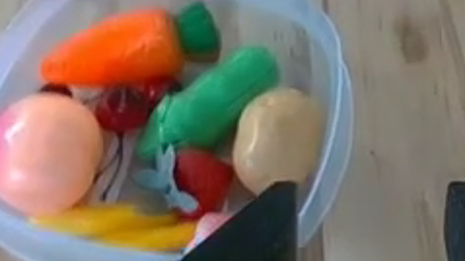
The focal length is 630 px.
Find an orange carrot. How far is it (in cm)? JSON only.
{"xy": [113, 47], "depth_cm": 32.0}
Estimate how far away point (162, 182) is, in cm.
30.4
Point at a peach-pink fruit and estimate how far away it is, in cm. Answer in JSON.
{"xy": [43, 145], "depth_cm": 28.0}
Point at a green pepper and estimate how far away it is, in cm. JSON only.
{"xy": [216, 98], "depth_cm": 32.0}
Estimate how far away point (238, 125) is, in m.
0.31
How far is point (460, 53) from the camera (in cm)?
40.5
